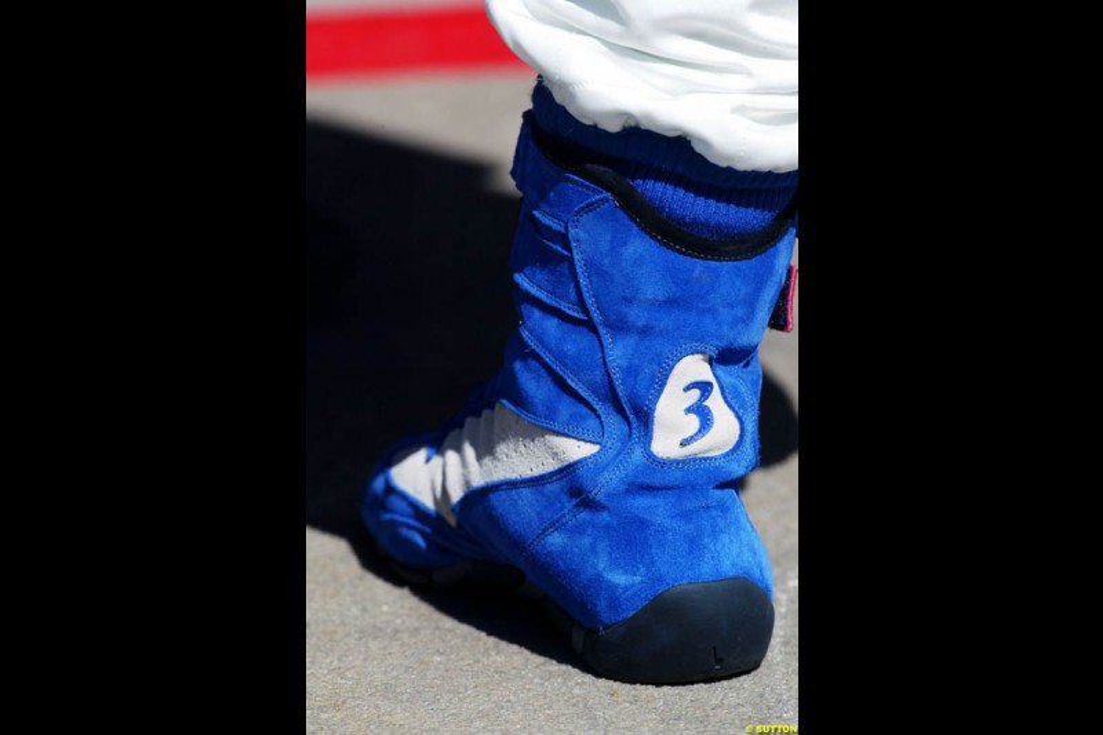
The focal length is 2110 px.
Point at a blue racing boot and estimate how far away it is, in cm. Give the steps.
Location: (610, 430)
Edges: (597, 670), (626, 178)
Apparent size = √((626 - 597)² + (670 - 178)²) = 493 px
Physical size ≈ 19.4 cm
Depth = focal length × physical size / apparent size = 2110 × 19.4 / 493 = 83.0 cm
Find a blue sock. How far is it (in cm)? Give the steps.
Location: (673, 173)
Edges: (532, 112), (772, 217)
Apparent size = √((772 - 532)² + (217 - 112)²) = 262 px
Physical size ≈ 10.0 cm
Depth = focal length × physical size / apparent size = 2110 × 10.0 / 262 = 80.5 cm
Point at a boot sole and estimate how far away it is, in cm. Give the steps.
Location: (650, 632)
Edges: (379, 552), (768, 646)
Apparent size = √((768 - 379)² + (646 - 552)²) = 400 px
Physical size ≈ 15.6 cm
Depth = focal length × physical size / apparent size = 2110 × 15.6 / 400 = 82.3 cm
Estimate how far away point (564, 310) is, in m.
0.827
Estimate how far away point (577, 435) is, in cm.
83.3
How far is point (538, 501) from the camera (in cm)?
84.5
